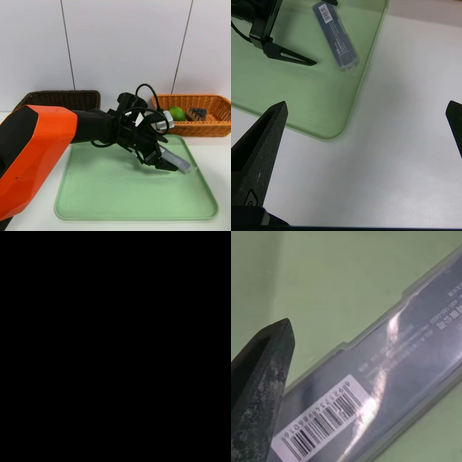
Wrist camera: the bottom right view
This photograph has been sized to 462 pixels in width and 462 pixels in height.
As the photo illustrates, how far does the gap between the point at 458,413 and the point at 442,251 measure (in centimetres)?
6.8

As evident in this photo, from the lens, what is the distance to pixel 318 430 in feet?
0.453

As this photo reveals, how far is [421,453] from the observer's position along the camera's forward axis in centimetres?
14.4

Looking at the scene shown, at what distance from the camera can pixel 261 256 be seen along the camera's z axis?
0.182m

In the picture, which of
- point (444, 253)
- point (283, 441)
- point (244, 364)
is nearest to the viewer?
point (244, 364)

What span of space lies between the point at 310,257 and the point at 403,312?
0.053 m

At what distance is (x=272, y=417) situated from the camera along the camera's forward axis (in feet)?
0.357

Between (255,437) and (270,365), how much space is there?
1.8cm

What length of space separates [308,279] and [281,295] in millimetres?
13

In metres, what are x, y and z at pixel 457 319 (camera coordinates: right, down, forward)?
(0.039, -0.010, 0.143)

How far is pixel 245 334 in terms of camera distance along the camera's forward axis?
0.170 m

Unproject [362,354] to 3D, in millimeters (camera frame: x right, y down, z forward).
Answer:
(6, 3, 144)

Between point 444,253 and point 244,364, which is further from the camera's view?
point 444,253

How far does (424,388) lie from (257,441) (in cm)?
6.1

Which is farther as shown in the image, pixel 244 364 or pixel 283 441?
pixel 283 441

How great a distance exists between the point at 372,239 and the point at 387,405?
0.075m

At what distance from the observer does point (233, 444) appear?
0.085 m

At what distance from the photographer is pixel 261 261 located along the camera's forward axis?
0.593 ft

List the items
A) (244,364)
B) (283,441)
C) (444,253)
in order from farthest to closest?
(444,253) > (283,441) > (244,364)

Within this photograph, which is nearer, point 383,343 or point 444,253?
point 383,343

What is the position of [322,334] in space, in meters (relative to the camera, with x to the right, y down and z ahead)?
(-0.008, -0.005, 0.165)

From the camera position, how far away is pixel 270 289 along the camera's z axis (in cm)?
17.6

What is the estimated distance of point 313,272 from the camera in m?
0.175
